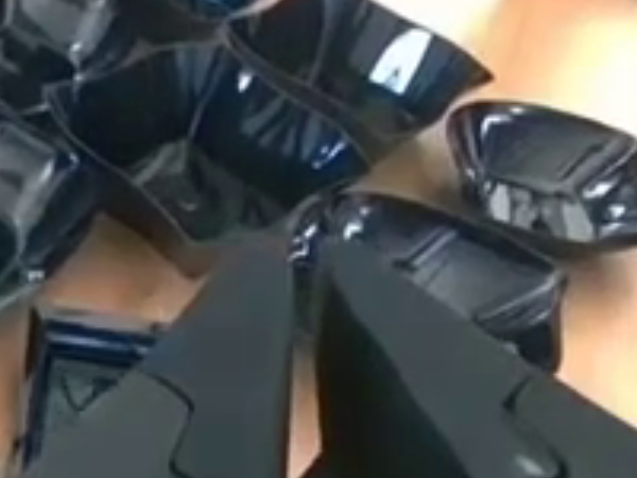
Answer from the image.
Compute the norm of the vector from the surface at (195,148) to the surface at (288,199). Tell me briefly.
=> About 40 mm apart.
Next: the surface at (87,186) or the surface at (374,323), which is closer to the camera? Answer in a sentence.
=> The surface at (374,323) is the nearer one.
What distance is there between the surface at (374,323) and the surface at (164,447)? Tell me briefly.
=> Looks like 27 mm.
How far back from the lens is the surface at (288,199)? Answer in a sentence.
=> Its depth is about 366 mm.
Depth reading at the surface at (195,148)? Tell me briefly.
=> Estimated at 376 mm.
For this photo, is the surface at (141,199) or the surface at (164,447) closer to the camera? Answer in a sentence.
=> The surface at (164,447) sits closer.
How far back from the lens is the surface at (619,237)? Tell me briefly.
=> 391 mm, roughly.
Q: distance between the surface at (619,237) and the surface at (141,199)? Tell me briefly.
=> Somewhere around 179 mm.
